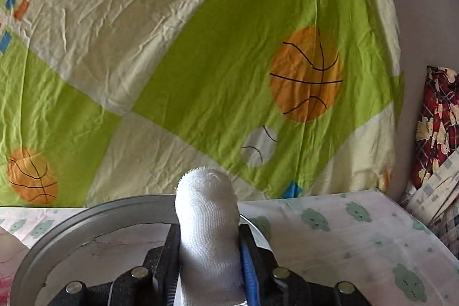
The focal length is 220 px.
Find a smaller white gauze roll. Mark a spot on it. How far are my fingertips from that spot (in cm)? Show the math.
Where the fingertips would meet: pixel (210, 234), depth: about 12.9 cm
Smaller white gauze roll: pixel (206, 201), depth: about 11.4 cm
Forward = object depth - fingertip depth = 11.4 - 12.9 = -1.5 cm
Right of the fingertips: about -0.2 cm
Down from the fingertips: about -2.2 cm
Distance = sqrt(forward^2 + right^2 + down^2) = sqrt((-1.5)^2 + (-0.2)^2 + (-2.2)^2) = 2.7 cm
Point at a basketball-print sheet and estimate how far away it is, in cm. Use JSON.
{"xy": [105, 63], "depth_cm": 28.3}
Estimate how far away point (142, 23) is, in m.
0.263
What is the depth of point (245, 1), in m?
0.259
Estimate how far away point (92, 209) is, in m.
0.278
